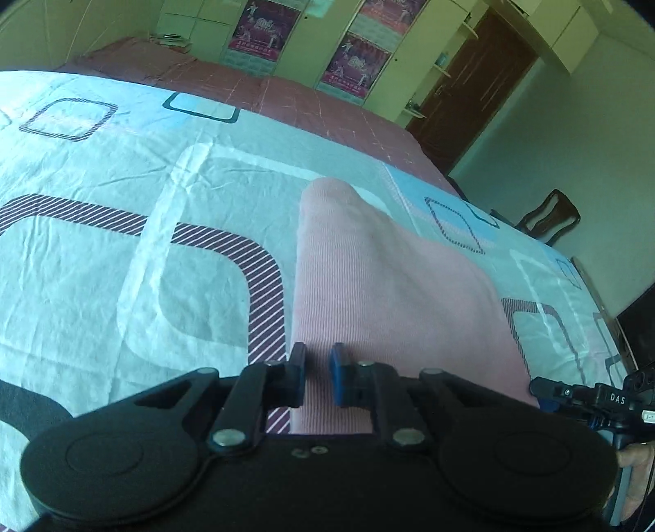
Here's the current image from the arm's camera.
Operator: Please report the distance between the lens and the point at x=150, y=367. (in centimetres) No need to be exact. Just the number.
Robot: 14
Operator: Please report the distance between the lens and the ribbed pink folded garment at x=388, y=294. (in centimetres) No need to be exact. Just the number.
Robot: 20
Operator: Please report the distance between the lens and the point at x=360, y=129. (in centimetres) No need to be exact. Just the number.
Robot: 133
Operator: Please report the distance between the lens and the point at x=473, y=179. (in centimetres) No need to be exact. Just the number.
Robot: 297
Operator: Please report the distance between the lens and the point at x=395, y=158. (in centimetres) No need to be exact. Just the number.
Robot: 123
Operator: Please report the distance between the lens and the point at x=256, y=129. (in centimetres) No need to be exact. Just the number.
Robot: 36
